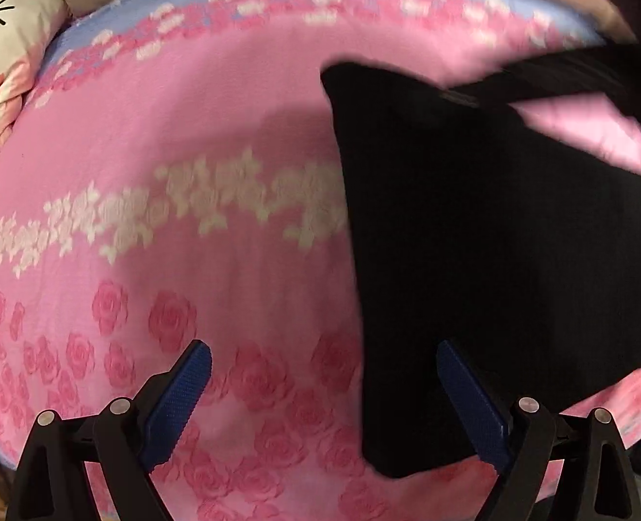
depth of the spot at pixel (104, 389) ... 162 millimetres.
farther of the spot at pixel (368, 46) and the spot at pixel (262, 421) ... The spot at pixel (368, 46).
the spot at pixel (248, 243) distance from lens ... 186 millimetres.
